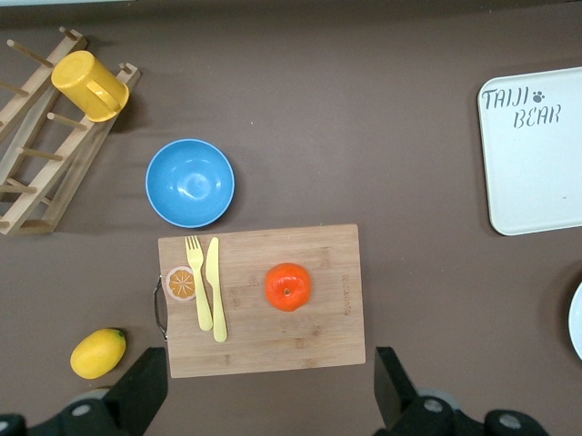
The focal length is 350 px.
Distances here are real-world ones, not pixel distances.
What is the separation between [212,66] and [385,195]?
1.179 ft

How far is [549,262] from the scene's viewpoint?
1.987 ft

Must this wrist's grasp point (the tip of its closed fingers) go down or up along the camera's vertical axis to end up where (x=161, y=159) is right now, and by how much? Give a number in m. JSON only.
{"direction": "up", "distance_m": 0.158}

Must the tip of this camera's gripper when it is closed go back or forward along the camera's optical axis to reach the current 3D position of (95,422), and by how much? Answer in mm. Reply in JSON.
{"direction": "back", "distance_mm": 67}

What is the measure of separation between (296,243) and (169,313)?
0.783 feet

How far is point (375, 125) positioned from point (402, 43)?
145 millimetres

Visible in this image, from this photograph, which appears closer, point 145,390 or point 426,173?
point 145,390

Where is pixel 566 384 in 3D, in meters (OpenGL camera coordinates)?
(0.480, -0.286, -0.615)

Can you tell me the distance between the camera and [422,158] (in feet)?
1.949

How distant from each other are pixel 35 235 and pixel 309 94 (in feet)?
1.694

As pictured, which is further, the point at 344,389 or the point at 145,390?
the point at 344,389

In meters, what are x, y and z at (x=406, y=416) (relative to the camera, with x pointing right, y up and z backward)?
(0.033, -0.056, -0.101)

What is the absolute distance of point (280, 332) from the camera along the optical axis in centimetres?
58.6

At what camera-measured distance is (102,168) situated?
584 mm

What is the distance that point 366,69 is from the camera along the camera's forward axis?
586 millimetres

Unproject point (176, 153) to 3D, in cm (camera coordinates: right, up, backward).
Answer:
(-18.2, 10.7, -54.7)

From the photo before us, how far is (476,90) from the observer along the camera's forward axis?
0.591 meters

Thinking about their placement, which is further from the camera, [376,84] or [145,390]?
[376,84]

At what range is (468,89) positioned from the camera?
0.591m

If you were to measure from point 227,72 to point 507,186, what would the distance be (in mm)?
510

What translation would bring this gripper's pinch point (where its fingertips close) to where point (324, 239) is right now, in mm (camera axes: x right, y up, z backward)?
(60, 34, -418)

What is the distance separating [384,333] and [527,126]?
1.410 ft

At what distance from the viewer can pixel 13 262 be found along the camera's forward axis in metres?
0.587

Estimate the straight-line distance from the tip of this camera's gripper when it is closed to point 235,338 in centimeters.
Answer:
45.0

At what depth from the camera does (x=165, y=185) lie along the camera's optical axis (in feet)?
1.823
